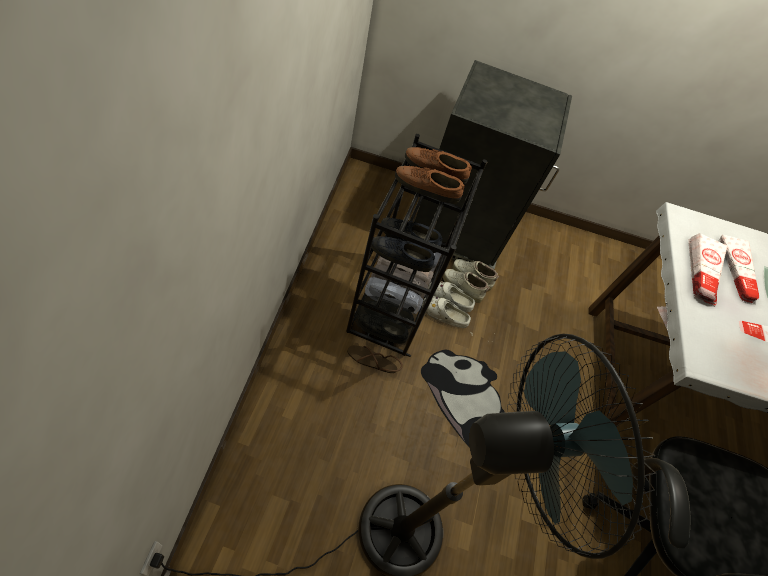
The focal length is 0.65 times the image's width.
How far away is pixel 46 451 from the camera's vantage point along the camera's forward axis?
0.747 meters

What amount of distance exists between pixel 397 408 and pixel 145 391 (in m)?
1.250

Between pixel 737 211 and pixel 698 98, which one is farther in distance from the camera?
pixel 737 211

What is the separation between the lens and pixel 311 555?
177.7 centimetres

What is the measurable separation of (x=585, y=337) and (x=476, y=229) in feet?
2.501

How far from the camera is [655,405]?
2357 millimetres

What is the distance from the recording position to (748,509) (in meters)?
1.662

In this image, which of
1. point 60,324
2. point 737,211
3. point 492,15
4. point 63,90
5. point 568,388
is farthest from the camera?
point 737,211

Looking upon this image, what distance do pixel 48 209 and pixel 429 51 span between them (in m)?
2.070

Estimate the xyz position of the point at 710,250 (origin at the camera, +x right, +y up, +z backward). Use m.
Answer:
(1.196, 0.137, -1.867)

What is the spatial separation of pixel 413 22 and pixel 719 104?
4.481 feet

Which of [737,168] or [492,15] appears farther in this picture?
[737,168]

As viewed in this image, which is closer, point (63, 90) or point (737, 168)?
point (63, 90)

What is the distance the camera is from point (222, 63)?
0.931 metres

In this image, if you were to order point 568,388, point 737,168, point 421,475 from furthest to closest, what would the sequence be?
point 737,168 > point 421,475 > point 568,388

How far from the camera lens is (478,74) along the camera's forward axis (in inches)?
85.45

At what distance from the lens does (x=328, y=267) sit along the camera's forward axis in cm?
246.3

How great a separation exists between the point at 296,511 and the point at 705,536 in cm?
134.4

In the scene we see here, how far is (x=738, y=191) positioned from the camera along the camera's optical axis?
2.499 m

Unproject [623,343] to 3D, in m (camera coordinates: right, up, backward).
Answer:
(1.185, -0.275, -2.522)

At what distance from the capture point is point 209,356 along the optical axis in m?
1.411

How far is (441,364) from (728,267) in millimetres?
1171

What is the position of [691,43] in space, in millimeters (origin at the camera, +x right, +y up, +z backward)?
(1225, 974, -2030)
